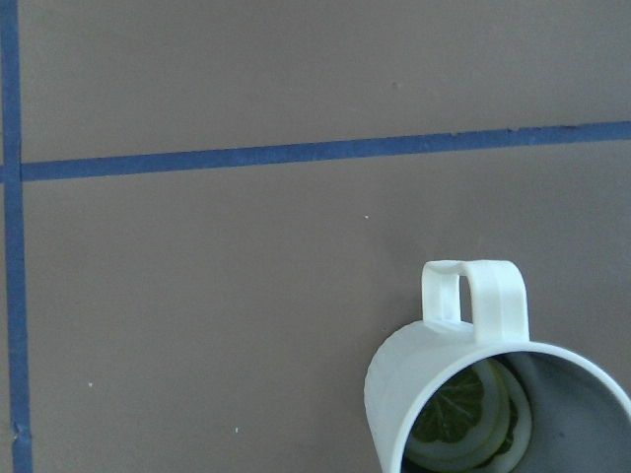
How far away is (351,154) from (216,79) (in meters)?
0.083

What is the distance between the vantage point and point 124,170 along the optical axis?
24.3 cm

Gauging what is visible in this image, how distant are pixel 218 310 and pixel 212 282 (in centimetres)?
1.5

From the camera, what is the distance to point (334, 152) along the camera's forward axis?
0.804 ft

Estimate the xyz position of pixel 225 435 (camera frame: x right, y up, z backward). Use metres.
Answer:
(-0.047, -0.101, -0.236)

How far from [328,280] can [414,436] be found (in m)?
0.085

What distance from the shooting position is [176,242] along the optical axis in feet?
0.793

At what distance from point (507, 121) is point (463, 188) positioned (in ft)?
0.143

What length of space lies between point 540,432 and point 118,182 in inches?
9.37

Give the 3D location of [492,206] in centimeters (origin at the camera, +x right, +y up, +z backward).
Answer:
(9.4, 1.7, -24.4)

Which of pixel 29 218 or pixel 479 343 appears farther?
pixel 29 218

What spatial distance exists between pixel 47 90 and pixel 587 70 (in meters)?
0.292

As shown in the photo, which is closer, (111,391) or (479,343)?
(479,343)

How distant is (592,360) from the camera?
240 millimetres

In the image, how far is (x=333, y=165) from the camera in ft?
0.803

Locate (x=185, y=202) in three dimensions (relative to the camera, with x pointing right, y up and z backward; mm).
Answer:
(-69, 19, -243)

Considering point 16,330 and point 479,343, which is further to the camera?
point 16,330

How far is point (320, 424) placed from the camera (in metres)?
0.237

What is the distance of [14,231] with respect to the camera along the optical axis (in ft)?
0.791

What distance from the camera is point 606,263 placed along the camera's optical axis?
243mm

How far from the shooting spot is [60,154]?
243 millimetres
